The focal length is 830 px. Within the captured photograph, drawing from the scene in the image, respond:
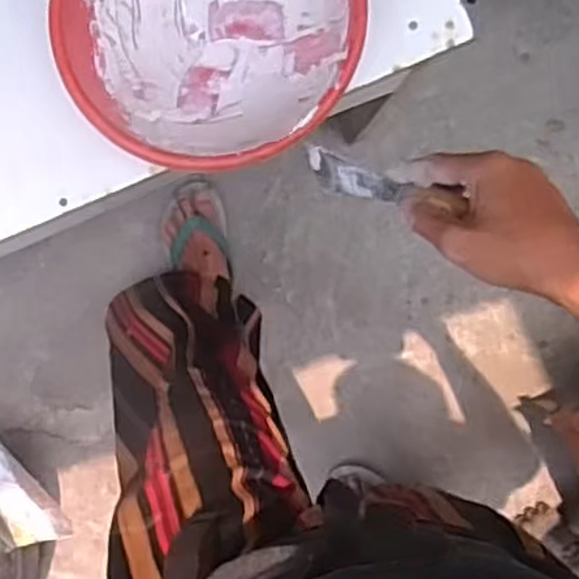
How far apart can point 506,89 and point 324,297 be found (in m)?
0.41

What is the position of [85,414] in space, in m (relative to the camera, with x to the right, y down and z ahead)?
(-0.314, 0.192, 1.258)

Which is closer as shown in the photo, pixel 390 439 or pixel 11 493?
pixel 11 493

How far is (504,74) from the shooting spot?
1257mm

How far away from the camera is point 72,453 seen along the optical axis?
1.26 m

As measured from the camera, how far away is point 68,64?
2.181 ft

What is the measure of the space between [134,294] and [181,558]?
0.65 metres

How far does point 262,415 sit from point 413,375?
0.55 metres

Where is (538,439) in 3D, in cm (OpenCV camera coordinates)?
(36.0, 21.7, 126.5)

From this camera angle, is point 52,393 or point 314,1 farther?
point 52,393

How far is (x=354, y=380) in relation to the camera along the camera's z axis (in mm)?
1272

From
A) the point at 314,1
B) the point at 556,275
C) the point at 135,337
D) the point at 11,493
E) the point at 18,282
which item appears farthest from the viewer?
the point at 18,282

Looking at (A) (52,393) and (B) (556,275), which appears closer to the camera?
(B) (556,275)

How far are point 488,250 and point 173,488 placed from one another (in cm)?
32.2

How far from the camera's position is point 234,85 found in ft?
2.48

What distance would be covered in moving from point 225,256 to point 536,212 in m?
0.79

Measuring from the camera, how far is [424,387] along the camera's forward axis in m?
1.28

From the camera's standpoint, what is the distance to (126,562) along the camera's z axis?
58.9 centimetres

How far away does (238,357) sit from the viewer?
88.0 cm

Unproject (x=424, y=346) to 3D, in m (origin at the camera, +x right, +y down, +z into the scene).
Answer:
(0.200, 0.085, 1.273)

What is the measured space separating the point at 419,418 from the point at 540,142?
1.479ft

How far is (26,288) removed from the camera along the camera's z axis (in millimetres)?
1227

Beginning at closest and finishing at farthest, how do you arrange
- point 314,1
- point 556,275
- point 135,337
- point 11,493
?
point 556,275, point 11,493, point 314,1, point 135,337
